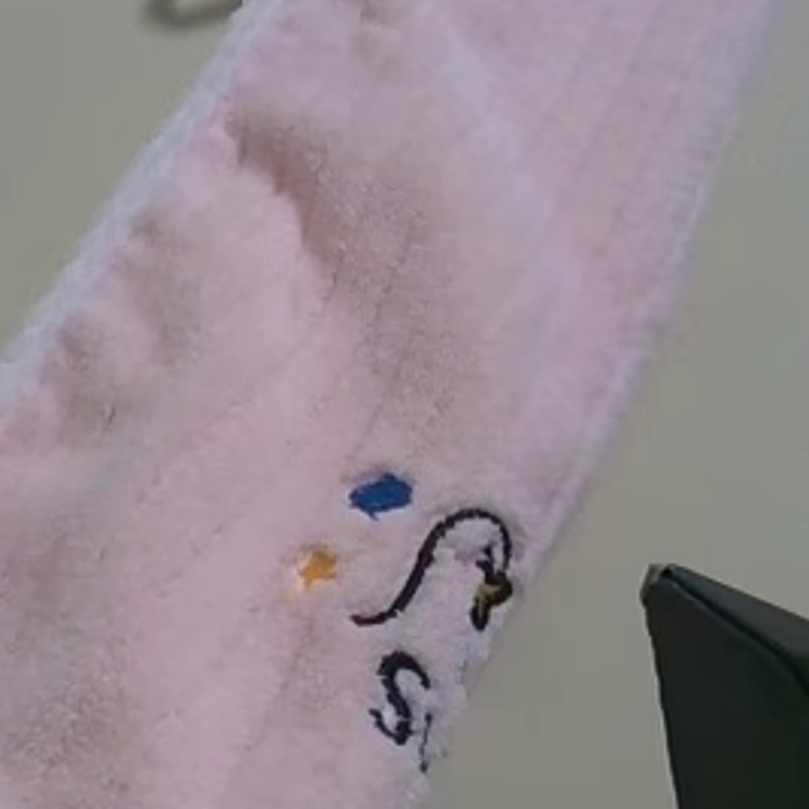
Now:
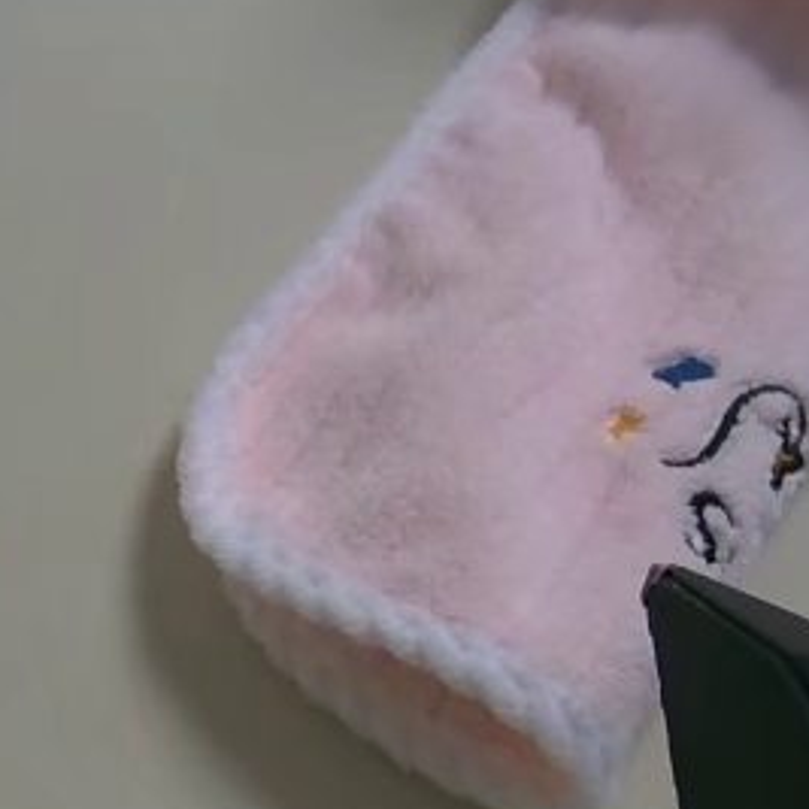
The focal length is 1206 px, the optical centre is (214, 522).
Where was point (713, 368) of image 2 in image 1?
[410, 490]
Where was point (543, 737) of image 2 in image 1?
out of view
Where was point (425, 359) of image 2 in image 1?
[98, 510]
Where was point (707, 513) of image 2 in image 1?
[399, 680]
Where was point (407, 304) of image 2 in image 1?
[79, 442]
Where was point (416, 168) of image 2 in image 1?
[88, 269]
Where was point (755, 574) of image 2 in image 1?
[481, 686]
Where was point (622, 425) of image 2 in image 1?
[314, 568]
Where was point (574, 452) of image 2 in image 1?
[257, 615]
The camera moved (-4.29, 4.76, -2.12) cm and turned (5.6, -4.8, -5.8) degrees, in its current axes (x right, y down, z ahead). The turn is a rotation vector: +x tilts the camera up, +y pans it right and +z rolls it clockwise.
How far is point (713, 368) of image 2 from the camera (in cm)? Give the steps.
In image 1: (410, 490)
Lens distortion: small
Without the rotation = (410, 490) rotated by (-5.6, 4.8, 5.8) degrees = (512, 634)
Shift in y = 634 - 368 = 266 px
Pixels from centre = 634 - 522 = 112 px
Depth = (focal length · move down - pixels from centre · move ahead) / shift = (1206 · 4.76 - 112 · (-2.12)) / 266 = (5740.56 - (-237.44)) / 266 = 5978 / 266 = 22.5 cm
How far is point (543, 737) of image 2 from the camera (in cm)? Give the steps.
In image 1: out of view, so can't triangulate
Depth ≈ 17.5 cm
